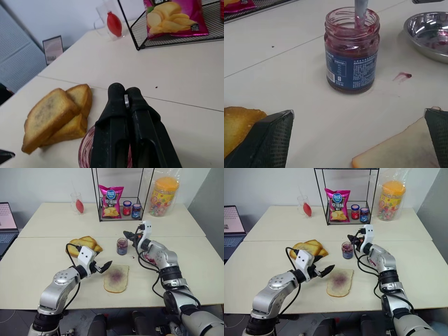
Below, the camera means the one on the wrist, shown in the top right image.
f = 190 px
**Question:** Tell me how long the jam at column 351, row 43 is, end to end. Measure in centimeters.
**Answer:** 9 cm

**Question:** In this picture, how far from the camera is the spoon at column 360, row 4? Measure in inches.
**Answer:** 7 in

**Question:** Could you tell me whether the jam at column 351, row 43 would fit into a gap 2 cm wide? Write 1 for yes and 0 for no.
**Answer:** 0

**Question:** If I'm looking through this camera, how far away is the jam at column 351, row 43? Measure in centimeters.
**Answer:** 18 cm

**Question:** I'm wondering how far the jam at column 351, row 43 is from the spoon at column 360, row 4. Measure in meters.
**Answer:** 0.04 m

